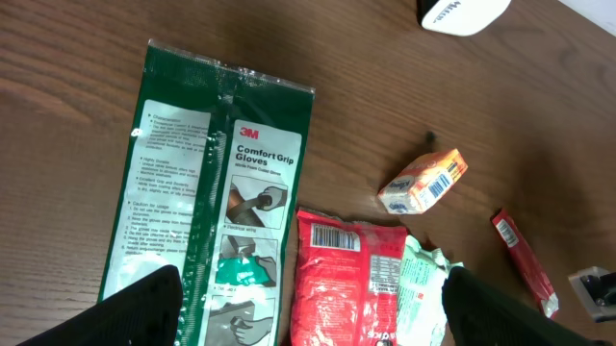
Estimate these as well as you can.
**Question:** Which is further into the scene, the spot at [208, 60] or the spot at [342, 165]?
**Answer:** spot at [342, 165]

**Question:** From this vantage point, how far off is the spot at [578, 188], in metres? Just the number.
**Answer:** 0.446

**Question:** What's the distance from my viewpoint to the spot at [26, 94], in metres? Just the number.
**Answer:** 0.220

**Question:** Where along the depth axis is the spot at [21, 127], counting from the camera, in metres? Just the number.
**Answer:** 0.217

